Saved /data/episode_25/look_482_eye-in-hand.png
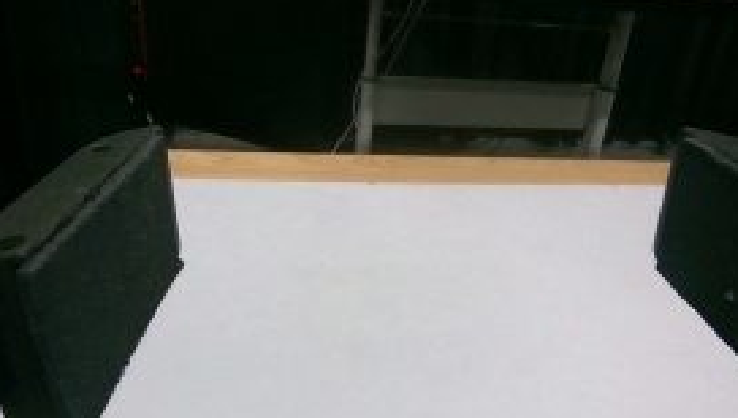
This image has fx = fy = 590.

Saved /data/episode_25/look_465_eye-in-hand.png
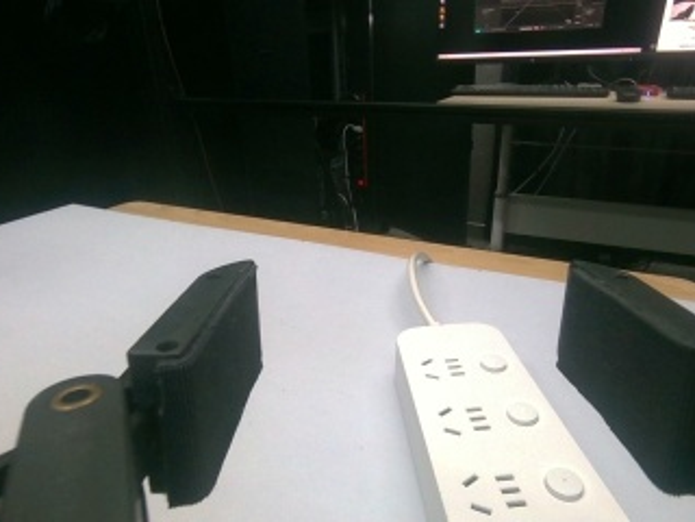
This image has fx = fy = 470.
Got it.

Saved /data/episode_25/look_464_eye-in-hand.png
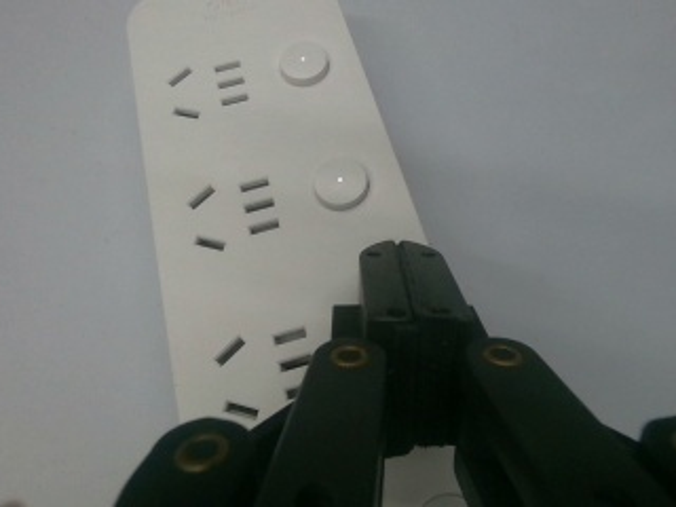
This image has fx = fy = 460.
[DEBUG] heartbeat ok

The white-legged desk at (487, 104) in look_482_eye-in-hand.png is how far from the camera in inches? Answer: 74.2 inches, roughly.
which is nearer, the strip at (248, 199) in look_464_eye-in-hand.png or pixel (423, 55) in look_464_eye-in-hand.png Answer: I'd say the strip at (248, 199) in look_464_eye-in-hand.png.
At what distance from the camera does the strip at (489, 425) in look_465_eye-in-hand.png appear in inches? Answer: It's about 8.7 inches away.
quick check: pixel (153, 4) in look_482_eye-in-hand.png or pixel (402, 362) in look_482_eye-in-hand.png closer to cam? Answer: Pixel (402, 362) in look_482_eye-in-hand.png, by the look of it.
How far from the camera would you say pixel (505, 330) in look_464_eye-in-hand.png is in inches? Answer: Somewhere near 5.4 inches.
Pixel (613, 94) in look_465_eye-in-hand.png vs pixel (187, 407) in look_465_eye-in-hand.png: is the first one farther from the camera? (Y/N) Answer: Y.
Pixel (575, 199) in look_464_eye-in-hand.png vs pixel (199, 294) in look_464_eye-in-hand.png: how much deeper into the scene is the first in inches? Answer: Pixel (575, 199) in look_464_eye-in-hand.png sits 1.4 inches further back.
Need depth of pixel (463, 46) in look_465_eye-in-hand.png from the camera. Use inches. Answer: Looks like 62.8 inches.
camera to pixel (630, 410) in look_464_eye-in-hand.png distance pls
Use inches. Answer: Close to 5.0 inches.
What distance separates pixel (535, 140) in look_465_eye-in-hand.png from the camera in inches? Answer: Roughly 80.5 inches from the viewpoint.
